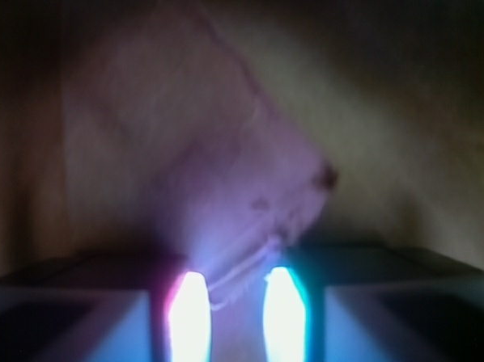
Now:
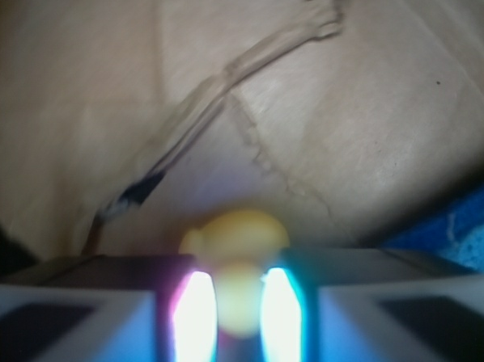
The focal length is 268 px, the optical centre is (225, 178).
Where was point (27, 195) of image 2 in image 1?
out of view
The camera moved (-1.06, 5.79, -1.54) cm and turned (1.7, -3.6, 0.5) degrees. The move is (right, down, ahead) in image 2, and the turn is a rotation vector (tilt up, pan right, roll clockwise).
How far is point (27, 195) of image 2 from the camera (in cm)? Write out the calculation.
Same point in image 1: out of view, so can't triangulate
Depth by eye ≈ 8.1 cm
